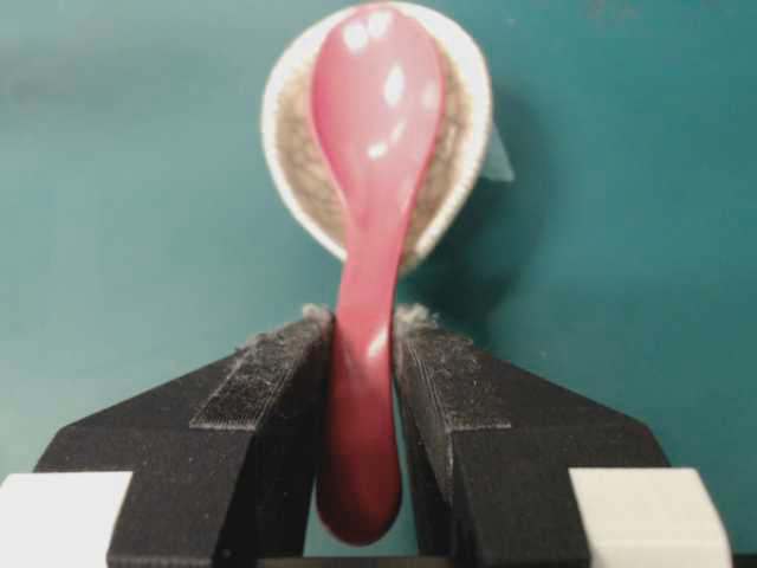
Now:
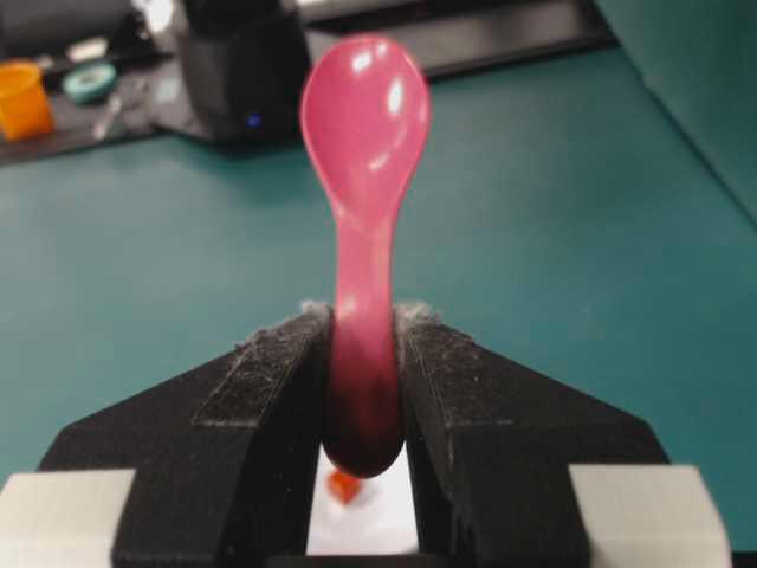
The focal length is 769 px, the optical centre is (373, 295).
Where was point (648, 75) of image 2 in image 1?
out of view
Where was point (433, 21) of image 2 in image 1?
out of view
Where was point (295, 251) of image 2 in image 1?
out of view
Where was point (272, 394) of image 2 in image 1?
on the gripper
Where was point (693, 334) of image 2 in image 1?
out of view
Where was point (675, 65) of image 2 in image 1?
out of view
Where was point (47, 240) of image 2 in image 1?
out of view
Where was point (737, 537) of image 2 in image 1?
out of view
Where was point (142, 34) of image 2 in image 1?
out of view
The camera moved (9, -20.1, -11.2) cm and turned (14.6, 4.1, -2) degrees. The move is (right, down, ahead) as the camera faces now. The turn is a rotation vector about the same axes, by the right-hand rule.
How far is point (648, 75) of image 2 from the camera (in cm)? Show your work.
Match in image 1: out of view, so can't triangulate
Depth by eye ≈ 69.5 cm
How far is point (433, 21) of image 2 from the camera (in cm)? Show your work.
Match in image 1: out of view, so can't triangulate
Depth by eye ≈ 84.4 cm
